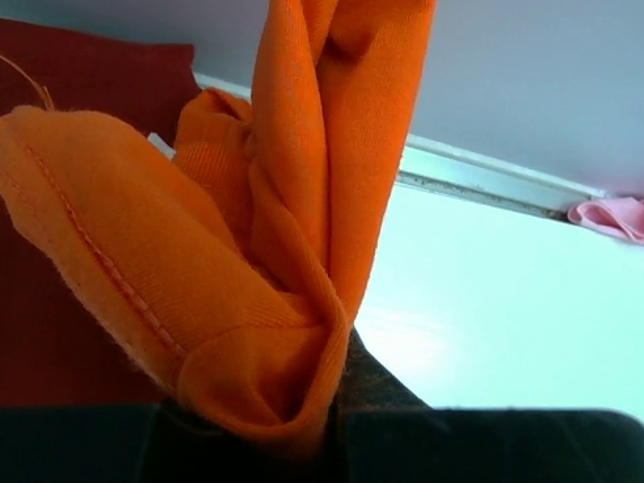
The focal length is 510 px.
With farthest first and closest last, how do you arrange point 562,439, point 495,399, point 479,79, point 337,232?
point 495,399
point 479,79
point 337,232
point 562,439

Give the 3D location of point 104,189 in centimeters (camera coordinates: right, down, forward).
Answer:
(-3.6, -0.9, 8.6)

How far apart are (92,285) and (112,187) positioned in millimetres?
17

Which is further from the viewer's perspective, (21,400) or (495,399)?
(495,399)

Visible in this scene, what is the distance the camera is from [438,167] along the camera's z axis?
39.1 cm

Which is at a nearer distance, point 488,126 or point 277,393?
point 277,393

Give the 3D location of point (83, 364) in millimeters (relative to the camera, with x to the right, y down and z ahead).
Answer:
(-115, 59, 246)

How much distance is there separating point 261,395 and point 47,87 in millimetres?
235

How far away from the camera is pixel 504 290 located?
402mm

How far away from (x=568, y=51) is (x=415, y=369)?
0.723 feet

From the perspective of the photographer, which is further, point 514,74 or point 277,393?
point 514,74

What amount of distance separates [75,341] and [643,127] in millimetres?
354

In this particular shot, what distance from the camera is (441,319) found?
0.37 meters

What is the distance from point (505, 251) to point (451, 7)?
0.23 meters

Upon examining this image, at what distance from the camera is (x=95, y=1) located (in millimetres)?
248

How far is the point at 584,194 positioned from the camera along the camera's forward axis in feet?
1.51

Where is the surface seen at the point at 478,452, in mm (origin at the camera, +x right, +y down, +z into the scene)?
(10, 13, 32)

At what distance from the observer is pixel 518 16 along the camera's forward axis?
226mm

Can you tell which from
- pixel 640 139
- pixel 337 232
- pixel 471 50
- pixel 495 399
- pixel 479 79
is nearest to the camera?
pixel 337 232

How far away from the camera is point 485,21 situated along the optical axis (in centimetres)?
23.1

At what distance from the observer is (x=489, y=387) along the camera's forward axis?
38.6cm

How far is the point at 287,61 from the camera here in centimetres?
10.9

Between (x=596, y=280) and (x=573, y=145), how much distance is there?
149mm
